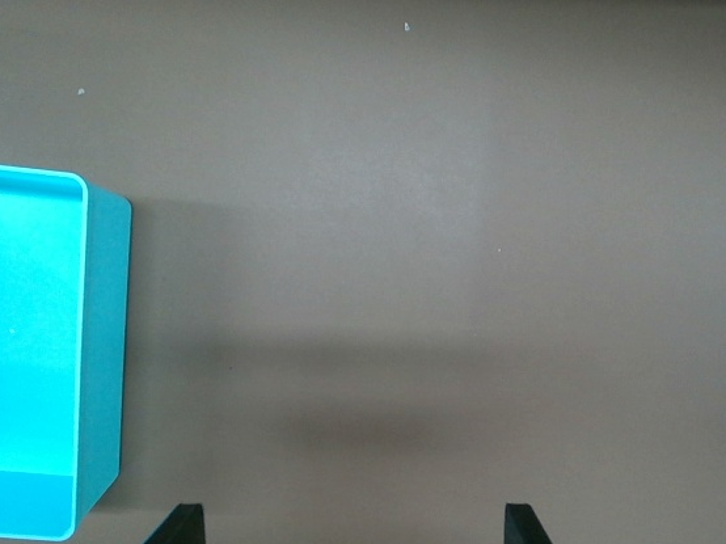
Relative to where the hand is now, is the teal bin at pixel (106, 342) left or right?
Left
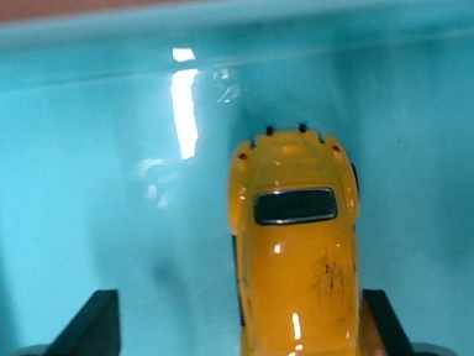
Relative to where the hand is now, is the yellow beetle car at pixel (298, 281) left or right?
Right
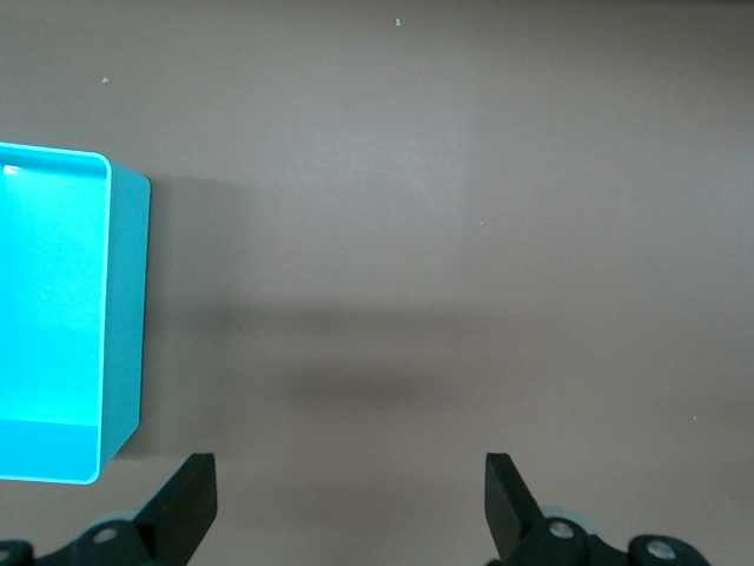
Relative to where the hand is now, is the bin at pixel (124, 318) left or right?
Left
